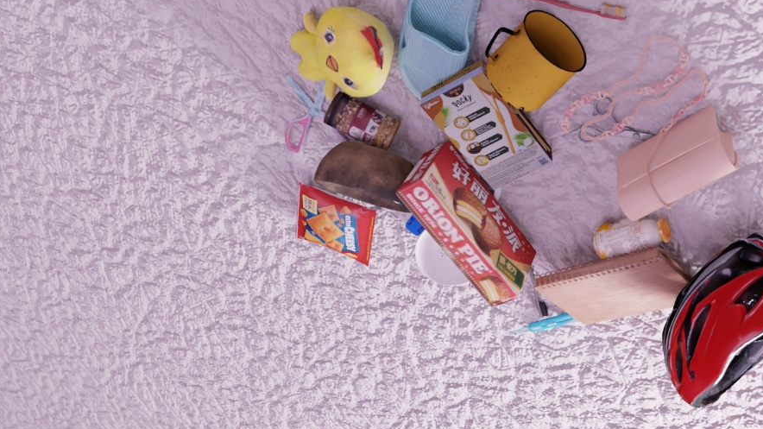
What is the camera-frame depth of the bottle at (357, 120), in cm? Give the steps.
Edge pixels: (328, 107), (394, 138)
True span across the view ≈ 11.2 cm
Span in pixels = √((394 − 328)² + (138 − 107)²) = 73 px
Focal length ≈ 790 px
Depth = focal length × true span ÷ span in pixels = 790 × 11.2 ÷ 73 = 121.2 cm
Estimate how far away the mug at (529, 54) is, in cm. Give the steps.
Edge pixels: (495, 90), (568, 25)
True span across the view ≈ 12.7 cm
Span in pixels = √((568 − 495)² + (90 − 25)²) = 98 px
Depth = focal length × true span ÷ span in pixels = 790 × 12.7 ÷ 98 = 102.4 cm
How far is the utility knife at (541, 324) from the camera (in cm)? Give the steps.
Edge pixels: (509, 333), (573, 317)
True span across the view ≈ 11.3 cm
Span in pixels = √((573 − 509)² + (333 − 317)²) = 66 px
Depth = focal length × true span ÷ span in pixels = 790 × 11.3 ÷ 66 = 135.3 cm
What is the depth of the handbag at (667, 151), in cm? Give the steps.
Edge pixels: (643, 46), (735, 171)
True span across the view ≈ 20.0 cm
Span in pixels = √((735 − 643)² + (171 − 46)²) = 155 px
Depth = focal length × true span ÷ span in pixels = 790 × 20.0 ÷ 155 = 101.9 cm
